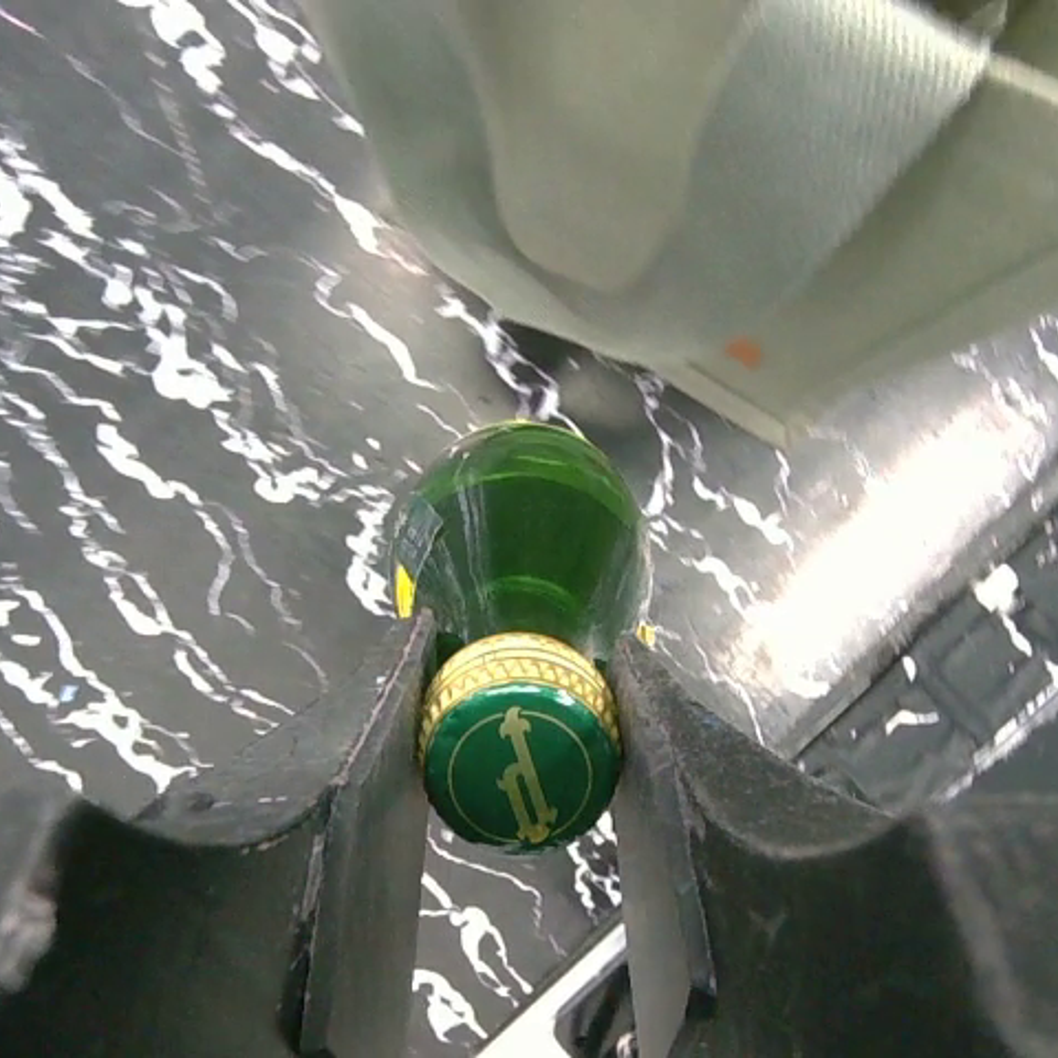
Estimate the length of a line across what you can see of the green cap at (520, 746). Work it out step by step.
Physical span ≈ 2.8 cm
Edges: (520, 633), (520, 849)
Span in the image = 849 - 633 = 216 px
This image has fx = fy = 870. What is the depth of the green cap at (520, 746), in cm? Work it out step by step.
Depth = focal length × physical span / span in the image = 870 × 2.8 / 216 = 11.3 cm
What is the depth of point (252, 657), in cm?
45.5
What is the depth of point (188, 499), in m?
0.460
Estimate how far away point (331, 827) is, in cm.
6.4
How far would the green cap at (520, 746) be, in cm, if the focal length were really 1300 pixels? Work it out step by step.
Depth = focal length × physical span / span in the image = 1300 × 2.8 / 216 = 16.9 cm
